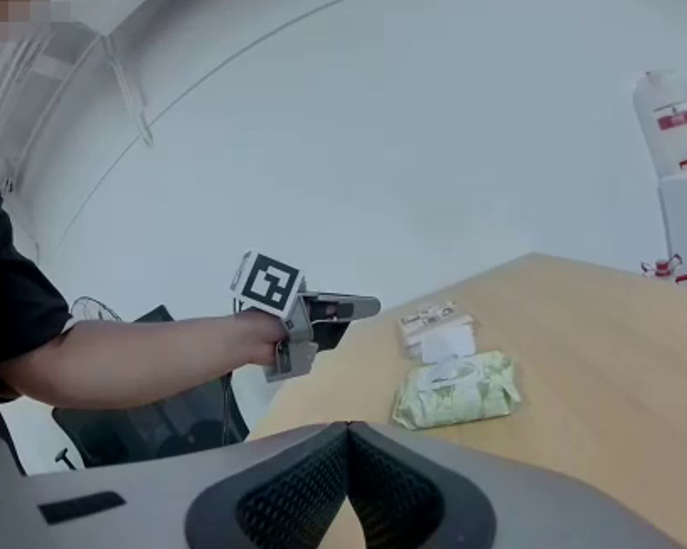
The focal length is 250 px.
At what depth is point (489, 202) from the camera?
939 mm

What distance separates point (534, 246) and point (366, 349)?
83.9 cm

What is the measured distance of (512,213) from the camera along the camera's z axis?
0.926 meters

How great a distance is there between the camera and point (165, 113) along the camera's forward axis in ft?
3.643

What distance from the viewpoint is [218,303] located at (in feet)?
3.952

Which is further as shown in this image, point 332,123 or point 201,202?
point 201,202

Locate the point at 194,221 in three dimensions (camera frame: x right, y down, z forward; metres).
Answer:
(-0.731, -0.271, 1.160)

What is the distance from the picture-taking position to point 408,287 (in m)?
1.038

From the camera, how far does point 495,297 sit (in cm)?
68.5

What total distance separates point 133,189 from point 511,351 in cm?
182.1

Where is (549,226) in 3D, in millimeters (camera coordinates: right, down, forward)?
(873, -225, 902)

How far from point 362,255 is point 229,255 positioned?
62.2cm

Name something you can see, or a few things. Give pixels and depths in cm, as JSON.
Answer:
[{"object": "pack", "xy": [458, 391], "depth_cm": 31.5}]

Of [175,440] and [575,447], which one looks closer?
[575,447]

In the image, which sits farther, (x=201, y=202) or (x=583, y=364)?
(x=201, y=202)

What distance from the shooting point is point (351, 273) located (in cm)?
107.0

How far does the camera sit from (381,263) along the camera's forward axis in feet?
3.423

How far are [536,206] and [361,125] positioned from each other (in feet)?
2.619
